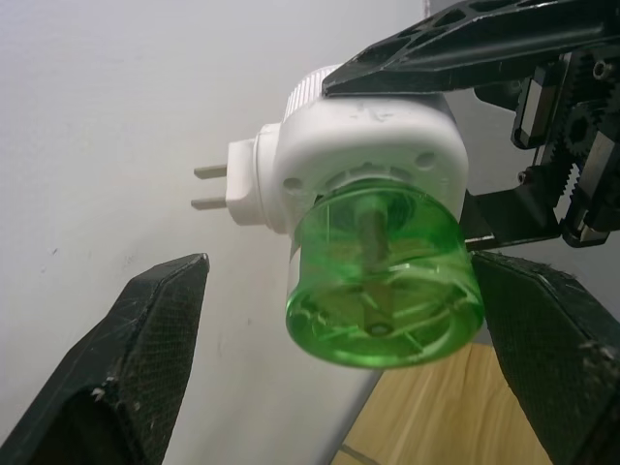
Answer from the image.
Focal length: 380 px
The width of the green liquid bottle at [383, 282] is 40 mm.
